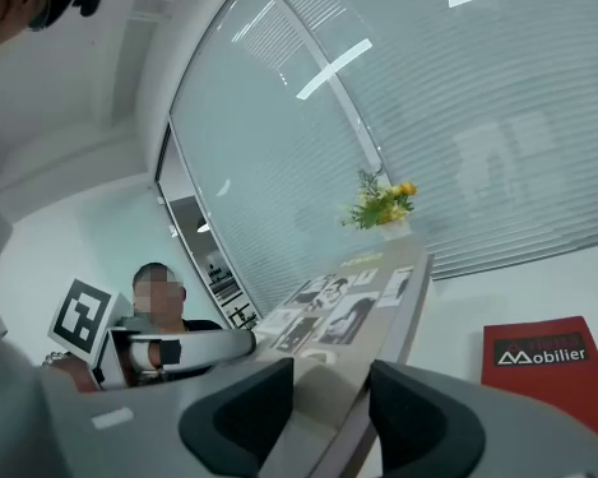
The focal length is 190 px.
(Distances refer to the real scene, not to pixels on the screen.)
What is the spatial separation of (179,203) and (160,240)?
646mm

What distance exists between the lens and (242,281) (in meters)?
1.291

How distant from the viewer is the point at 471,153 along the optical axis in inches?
14.07

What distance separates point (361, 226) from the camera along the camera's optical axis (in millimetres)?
456

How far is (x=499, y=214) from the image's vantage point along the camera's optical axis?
342mm

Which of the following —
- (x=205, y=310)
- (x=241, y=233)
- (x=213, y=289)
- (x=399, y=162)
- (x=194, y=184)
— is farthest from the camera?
(x=213, y=289)

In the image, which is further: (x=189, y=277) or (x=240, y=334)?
(x=189, y=277)

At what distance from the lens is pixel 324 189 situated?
67.2 cm

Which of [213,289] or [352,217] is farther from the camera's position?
[213,289]

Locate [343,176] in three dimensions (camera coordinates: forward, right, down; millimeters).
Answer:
(609, 141, -206)

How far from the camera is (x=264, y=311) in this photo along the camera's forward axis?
1.251 meters

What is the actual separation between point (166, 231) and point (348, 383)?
238.6 cm

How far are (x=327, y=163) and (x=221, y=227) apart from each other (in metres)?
0.855

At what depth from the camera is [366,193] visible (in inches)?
15.32

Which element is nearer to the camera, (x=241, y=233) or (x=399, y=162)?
(x=399, y=162)

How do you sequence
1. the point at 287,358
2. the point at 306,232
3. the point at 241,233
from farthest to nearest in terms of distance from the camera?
the point at 241,233, the point at 306,232, the point at 287,358

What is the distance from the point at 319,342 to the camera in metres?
0.114

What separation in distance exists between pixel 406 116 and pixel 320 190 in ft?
1.180

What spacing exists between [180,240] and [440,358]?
2378mm

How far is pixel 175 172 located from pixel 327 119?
1.928 metres

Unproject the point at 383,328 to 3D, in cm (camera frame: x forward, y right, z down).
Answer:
(9.8, 4.9, 5.2)

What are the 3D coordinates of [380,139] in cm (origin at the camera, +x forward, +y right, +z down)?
(50.1, 22.4, -29.4)

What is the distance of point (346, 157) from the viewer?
58.3 cm
